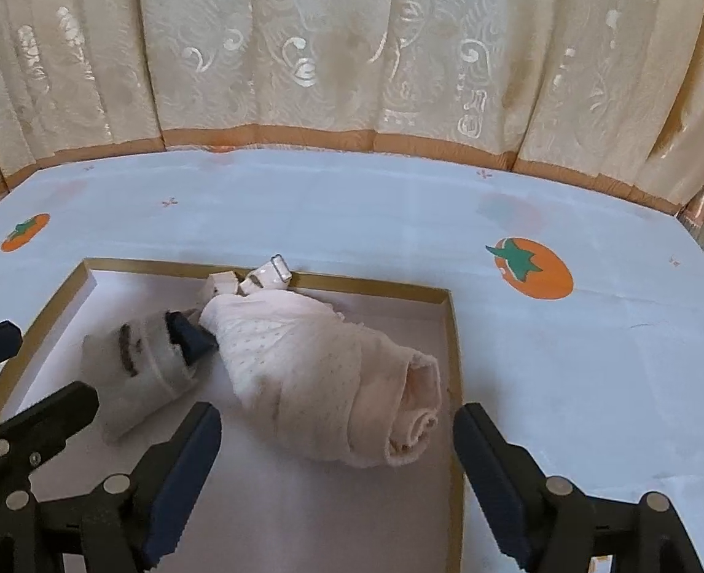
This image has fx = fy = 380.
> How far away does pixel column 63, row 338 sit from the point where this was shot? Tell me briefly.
Approximately 24.2 centimetres.
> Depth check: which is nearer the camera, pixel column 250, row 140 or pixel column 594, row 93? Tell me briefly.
It's pixel column 594, row 93.
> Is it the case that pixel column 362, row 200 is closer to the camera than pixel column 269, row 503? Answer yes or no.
no
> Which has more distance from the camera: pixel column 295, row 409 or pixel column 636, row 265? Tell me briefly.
It's pixel column 636, row 265.
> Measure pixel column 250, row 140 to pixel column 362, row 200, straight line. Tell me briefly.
I'd say 21.8 centimetres.
